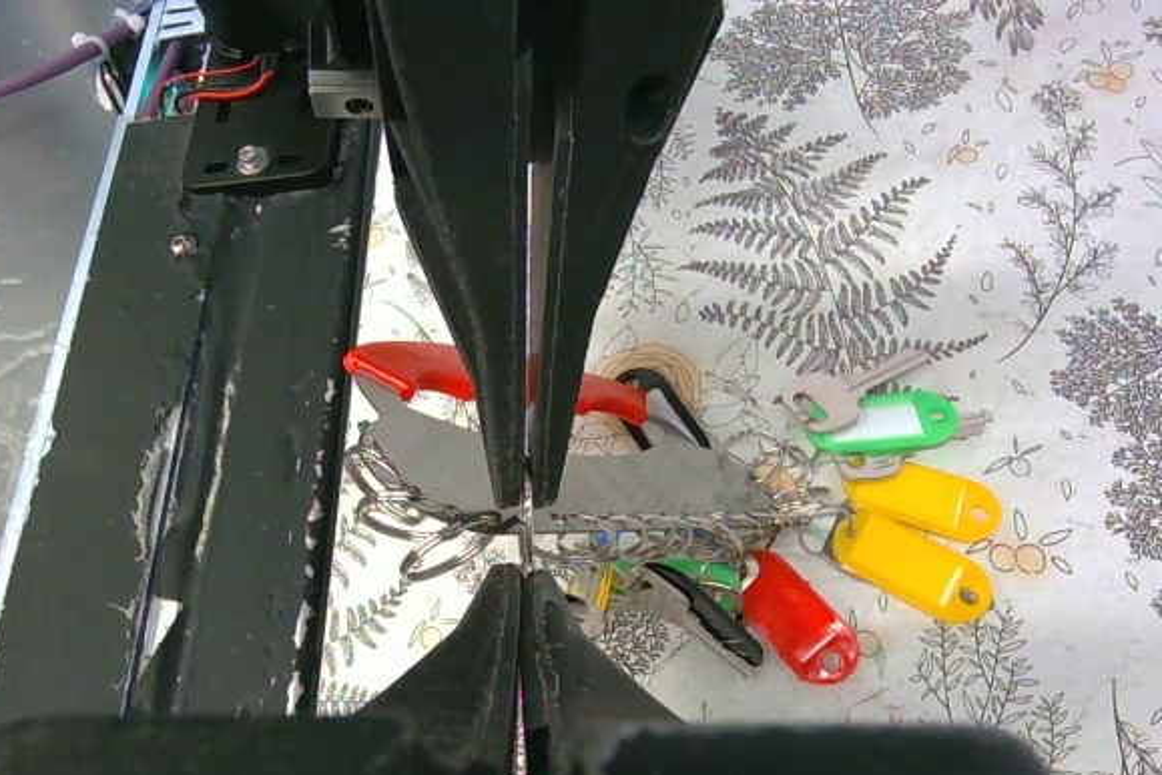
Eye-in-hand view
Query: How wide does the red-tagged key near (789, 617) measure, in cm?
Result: roughly 2.2 centimeters
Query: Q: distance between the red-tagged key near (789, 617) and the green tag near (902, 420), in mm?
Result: roughly 80 millimeters
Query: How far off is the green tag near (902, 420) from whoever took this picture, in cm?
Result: roughly 26.2 centimeters
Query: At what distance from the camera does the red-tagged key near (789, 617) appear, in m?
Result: roughly 0.239 meters
